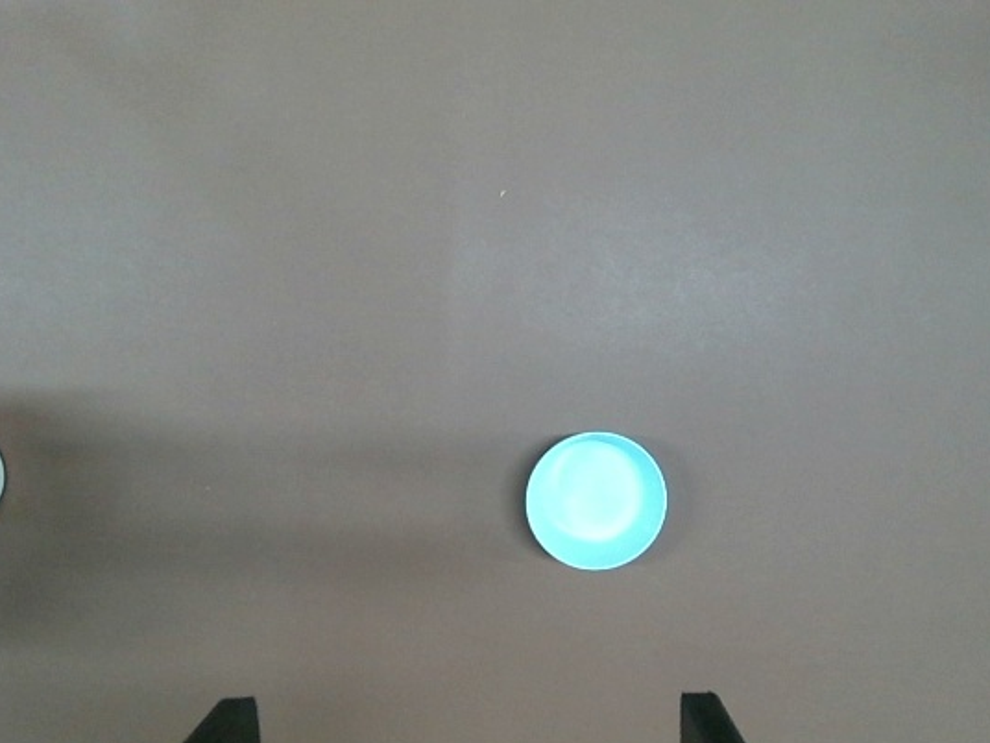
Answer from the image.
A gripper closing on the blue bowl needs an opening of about 12 centimetres.
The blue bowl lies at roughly 64 centimetres from the camera.
